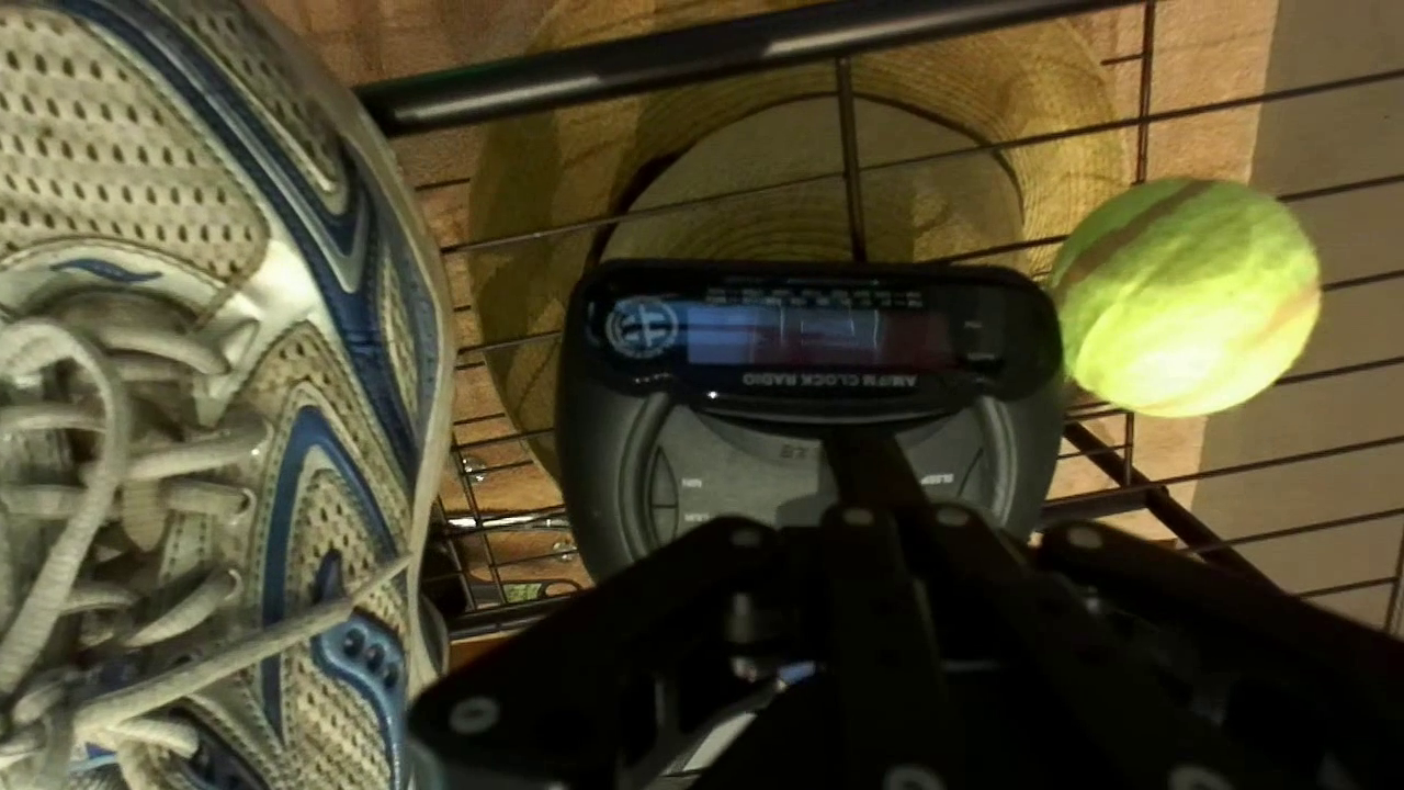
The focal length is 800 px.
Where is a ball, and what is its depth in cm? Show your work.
Pixel: (1189, 295)
Endpoints: (1164, 178), (1212, 414)
Size in the image = √((1212 − 1164)² + (414 − 178)²) = 241 px
Actual size ≈ 6.5 cm
Distance = focal length × actual size / size in the image = 800 × 6.5 / 241 = 21.6 cm
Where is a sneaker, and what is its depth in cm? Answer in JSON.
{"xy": [221, 384], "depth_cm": 17.5}
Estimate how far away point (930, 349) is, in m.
0.201
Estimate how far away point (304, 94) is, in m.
0.175
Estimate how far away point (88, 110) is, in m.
0.150
